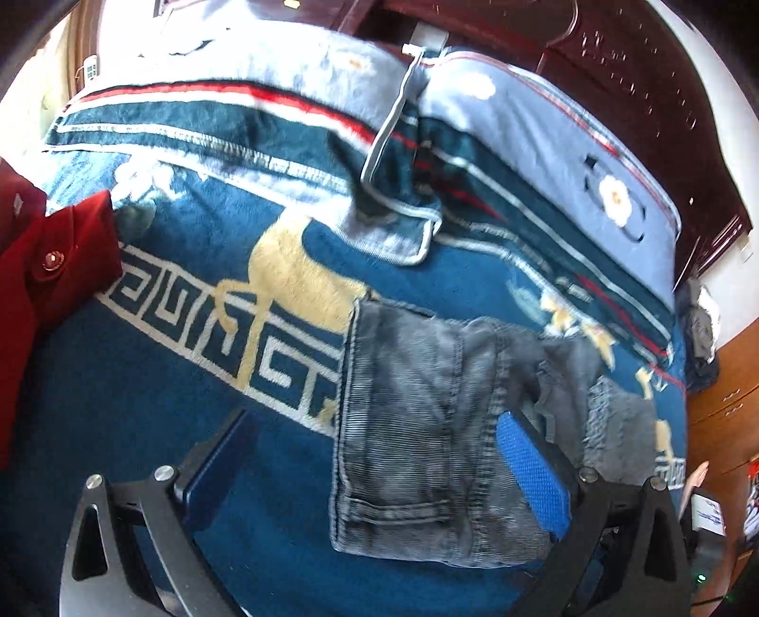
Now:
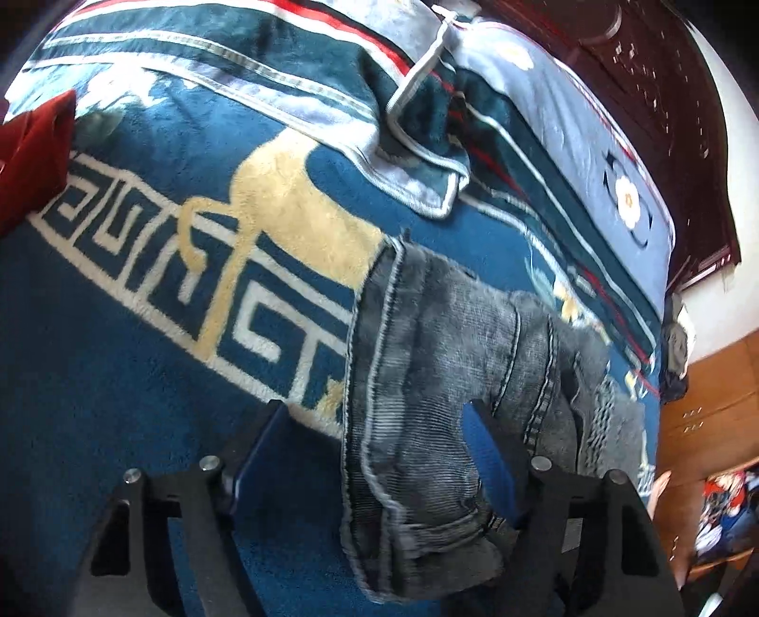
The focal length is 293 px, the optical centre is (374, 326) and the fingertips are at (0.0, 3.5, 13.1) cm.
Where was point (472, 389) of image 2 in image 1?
[425, 401]
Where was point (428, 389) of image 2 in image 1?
[389, 404]
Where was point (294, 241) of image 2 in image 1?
[297, 305]
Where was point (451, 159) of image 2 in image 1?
[424, 208]
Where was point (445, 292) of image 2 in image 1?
[393, 334]
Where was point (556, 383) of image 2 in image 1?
[512, 390]
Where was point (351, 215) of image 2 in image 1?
[340, 277]
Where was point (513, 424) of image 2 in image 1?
[468, 427]
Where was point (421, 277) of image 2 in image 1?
[374, 327]
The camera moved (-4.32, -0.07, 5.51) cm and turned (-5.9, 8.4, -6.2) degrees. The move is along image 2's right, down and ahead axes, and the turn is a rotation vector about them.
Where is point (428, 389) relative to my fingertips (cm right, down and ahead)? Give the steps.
Match in image 1: (389, 404)
Lens distortion: small
With the camera's turn undone = (389, 404) rotated by (5.9, -8.4, 6.2) degrees = (339, 372)
Parallax in x = 339 - 428 = -89 px
Pixels from centre = 339 - 374 = -35 px
Depth = (focal length * move right - pixels from centre * move ahead) / parallax = (293 * (-4.32) - (-35) * 5.51) / (-89) = (-1265.76 - (-192.85)) / (-89) = -1072.91 / (-89) = 12.1 cm
Right of the camera = (x - centre x) * depth / focal length = (428 - 374) * 12.1 / 293 = 2.2 cm
Down from the camera = (y - centre y) * depth / focal length = (389 - 326) * 12.1 / 293 = 2.6 cm
From the fingertips = (right, down, depth) - fingertips = (2.2, 2.6, 12.1) - (0.0, 3.5, 13.1) = (2.2, -0.9, -1.0) cm
Between the fingers? maybe
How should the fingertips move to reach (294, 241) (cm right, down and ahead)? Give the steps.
Match in image 1: (297, 305)
Lens distortion: small
With the camera's turn undone = (297, 305) rotated by (5.9, -8.4, 6.2) degrees = (252, 261)
Parallax in x = 252 - 294 = -42 px
Pixels from centre = 252 - 374 = -122 px
Depth = (focal length * move right - pixels from centre * move ahead) / parallax = (293 * (-4.32) - (-122) * 5.51) / (-42) = (-1265.76 - (-672.22)) / (-42) = -593.54 / (-42) = 14.1 cm
Right of the camera: about -4.1 cm
Down from the camera: about -4.3 cm
From the fingertips = (right, down, depth) - fingertips = (-4.1, -4.3, 14.1) - (0.0, 3.5, 13.1) = (-4.1, -7.8, 1.0) cm
Between the fingers? no
